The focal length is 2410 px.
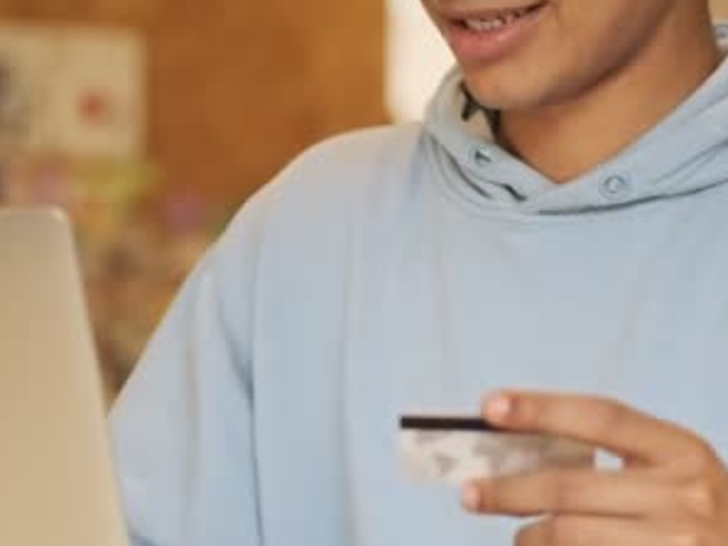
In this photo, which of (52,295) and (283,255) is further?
(283,255)

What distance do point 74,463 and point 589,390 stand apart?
0.37 metres

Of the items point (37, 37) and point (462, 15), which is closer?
point (462, 15)

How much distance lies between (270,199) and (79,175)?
20.0ft

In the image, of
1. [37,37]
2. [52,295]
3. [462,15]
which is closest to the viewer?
[52,295]

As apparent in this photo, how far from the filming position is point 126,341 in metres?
6.26

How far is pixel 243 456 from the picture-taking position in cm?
136

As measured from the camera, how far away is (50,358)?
96 centimetres

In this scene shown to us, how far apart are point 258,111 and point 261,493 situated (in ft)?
20.8

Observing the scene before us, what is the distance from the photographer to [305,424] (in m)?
1.34

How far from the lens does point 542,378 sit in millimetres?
1254

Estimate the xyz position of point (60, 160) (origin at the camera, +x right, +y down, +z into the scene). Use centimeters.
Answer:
(-93, -35, 744)

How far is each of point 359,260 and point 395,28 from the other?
21.2 feet

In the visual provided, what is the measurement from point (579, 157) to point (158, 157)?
629 cm

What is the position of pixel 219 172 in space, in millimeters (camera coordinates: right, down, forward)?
(-456, -318, 7637)

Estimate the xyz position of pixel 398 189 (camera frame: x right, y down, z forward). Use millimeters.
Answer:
(20, -48, 1374)

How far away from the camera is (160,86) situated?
7.59 metres

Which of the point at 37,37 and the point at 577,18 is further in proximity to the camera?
the point at 37,37

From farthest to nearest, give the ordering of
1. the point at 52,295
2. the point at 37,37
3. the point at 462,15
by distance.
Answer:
the point at 37,37, the point at 462,15, the point at 52,295

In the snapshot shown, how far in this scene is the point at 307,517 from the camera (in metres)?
1.34

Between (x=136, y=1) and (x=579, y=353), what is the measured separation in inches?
253

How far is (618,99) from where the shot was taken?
1.31 metres

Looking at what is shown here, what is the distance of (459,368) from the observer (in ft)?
4.21
